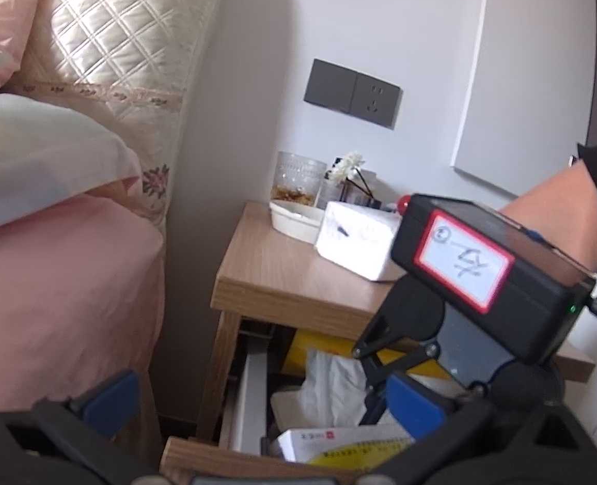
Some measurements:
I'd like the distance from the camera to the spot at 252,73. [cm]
Roughly 65.2 centimeters
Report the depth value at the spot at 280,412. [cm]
Roughly 26.4 centimeters
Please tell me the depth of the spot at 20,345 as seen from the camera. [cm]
Roughly 18.1 centimeters
